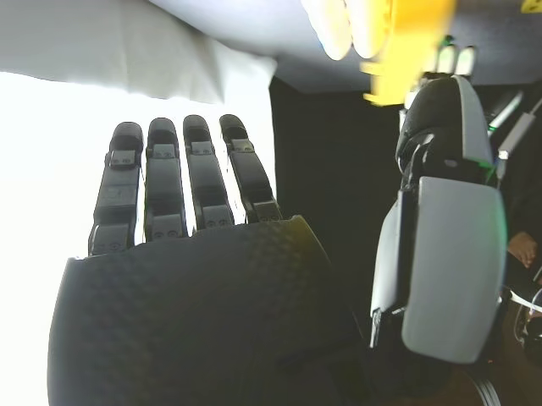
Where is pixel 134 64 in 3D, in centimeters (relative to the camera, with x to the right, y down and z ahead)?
(-20.2, -22.4, 38.2)

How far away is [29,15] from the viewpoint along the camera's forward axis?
0.29m

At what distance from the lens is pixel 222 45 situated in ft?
1.71

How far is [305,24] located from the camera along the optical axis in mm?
448

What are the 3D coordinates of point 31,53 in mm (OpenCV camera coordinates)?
(-288, -197, 299)

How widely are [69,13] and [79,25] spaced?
0.66 inches

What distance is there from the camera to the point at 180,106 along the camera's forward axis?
45.3 centimetres

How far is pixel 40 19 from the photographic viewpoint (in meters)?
0.30

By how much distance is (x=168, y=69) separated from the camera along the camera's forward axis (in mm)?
427

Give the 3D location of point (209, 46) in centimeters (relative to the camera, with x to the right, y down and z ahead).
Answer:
(-11.8, -32.2, 49.6)

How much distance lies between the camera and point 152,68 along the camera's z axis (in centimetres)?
40.4

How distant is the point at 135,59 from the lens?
0.38 metres

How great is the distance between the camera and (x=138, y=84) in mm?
391
